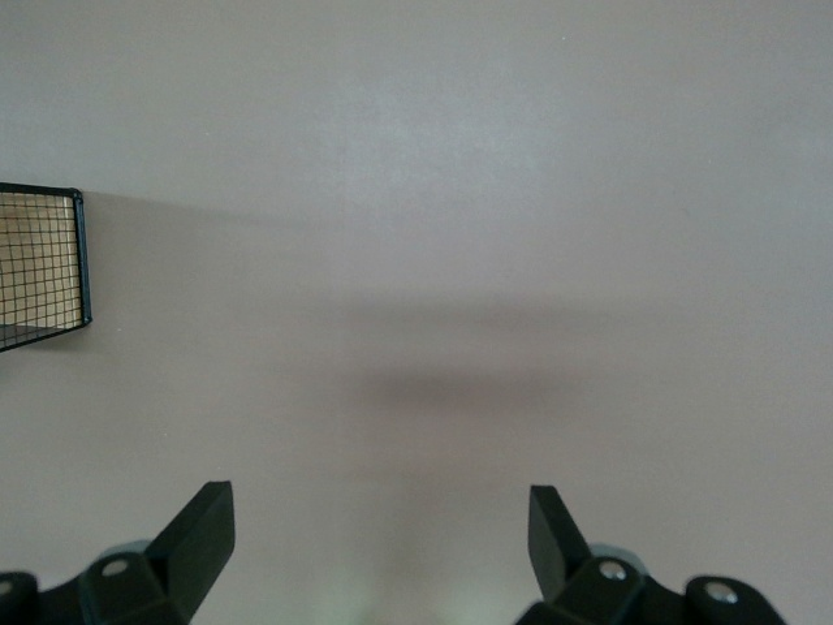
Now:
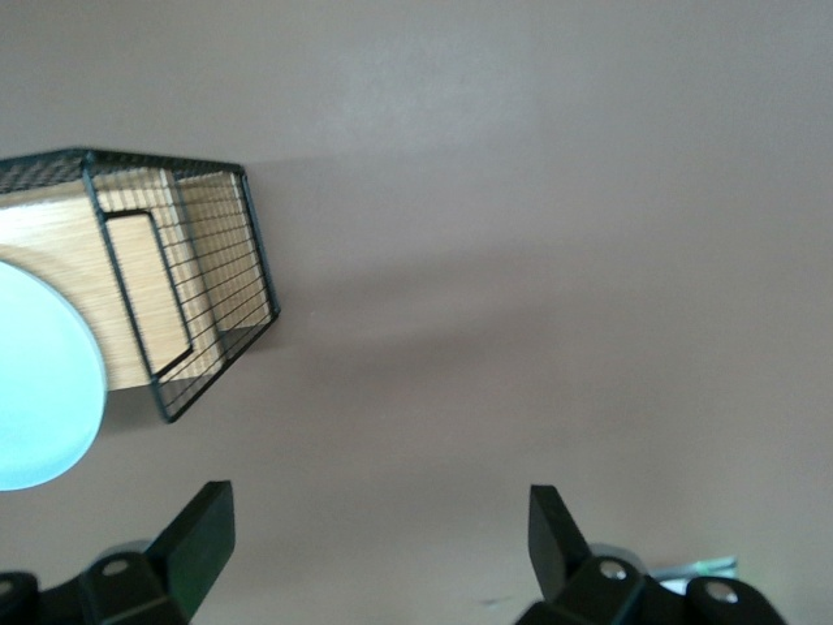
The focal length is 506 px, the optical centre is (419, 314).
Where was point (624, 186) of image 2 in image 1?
[400, 287]
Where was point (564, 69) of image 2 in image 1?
[362, 178]
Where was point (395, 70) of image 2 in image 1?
[221, 146]
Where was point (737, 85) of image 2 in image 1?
[507, 226]
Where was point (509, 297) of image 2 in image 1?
[288, 358]
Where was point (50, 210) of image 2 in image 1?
out of view
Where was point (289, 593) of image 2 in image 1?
[51, 577]
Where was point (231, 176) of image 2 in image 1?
[64, 199]
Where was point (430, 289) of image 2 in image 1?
[221, 334]
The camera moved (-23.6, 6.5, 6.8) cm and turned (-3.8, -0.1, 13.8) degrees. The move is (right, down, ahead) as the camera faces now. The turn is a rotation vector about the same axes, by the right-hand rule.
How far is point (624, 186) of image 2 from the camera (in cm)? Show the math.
Same point in image 1: (400, 287)
Lens distortion: small
Corrected for the turn = (400, 287) rotated by (3.8, 0.1, -13.8) degrees = (391, 259)
Shift in x = 391 - 624 = -233 px
Pixels from centre = 391 - 419 = -28 px
Depth = (focal length * move right - pixels from centre * move ahead) / shift = (506 * (-23.6) - (-28) * 6.8) / (-233) = (-11941.6 - (-190.4)) / (-233) = -11751.2 / (-233) = 50.4 cm
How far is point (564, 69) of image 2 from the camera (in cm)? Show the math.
Same point in image 1: (362, 178)
Lens distortion: small
Corrected for the turn = (362, 178) rotated by (3.8, 0.1, -13.8) degrees = (326, 160)
Shift in x = 326 - 564 = -238 px
Pixels from centre = 326 - 419 = -93 px
Depth = (focal length * move right - pixels from centre * move ahead) / shift = (506 * (-23.6) - (-93) * 6.8) / (-238) = (-11941.6 - (-632.4)) / (-238) = -11309.2 / (-238) = 47.5 cm
